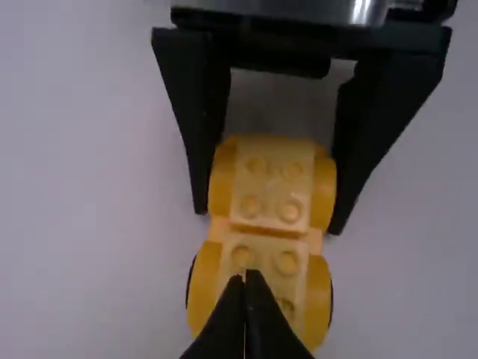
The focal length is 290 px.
Shift the hand to face the car seen at (271, 187): how much over and up or down? 1.0 cm to the right and 2.0 cm up.
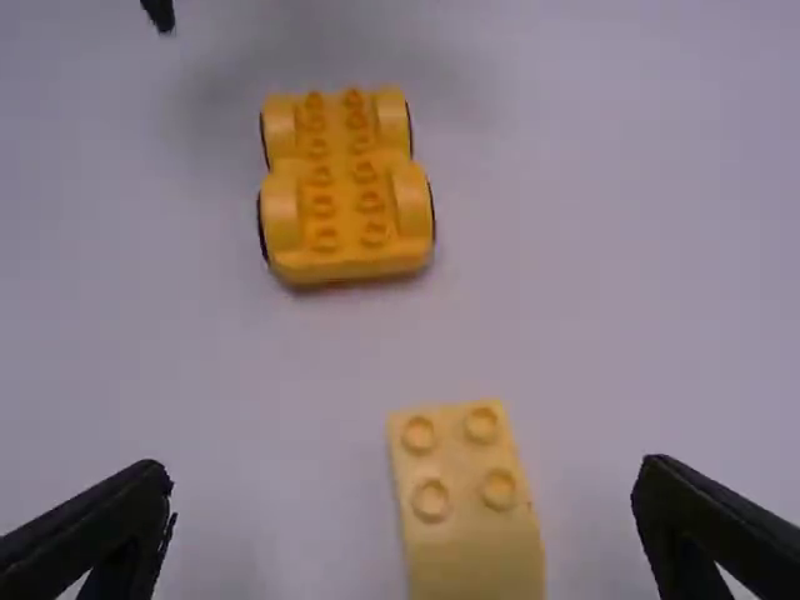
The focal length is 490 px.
Shift the hand to face the small pale-yellow four-stud block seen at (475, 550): how much over and up or down? 1.6 cm to the right and 2.5 cm down.
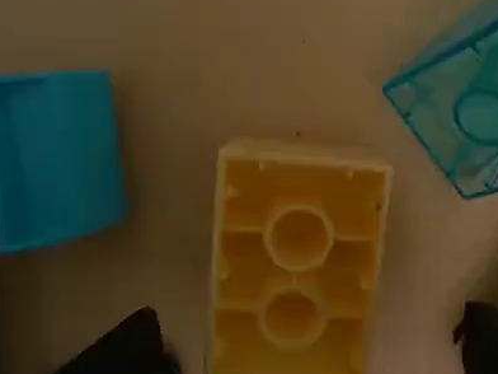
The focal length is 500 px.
Shift the hand to face the yellow block seen at (291, 364): how much over and up or down? 0.5 cm to the left and 0.8 cm down.
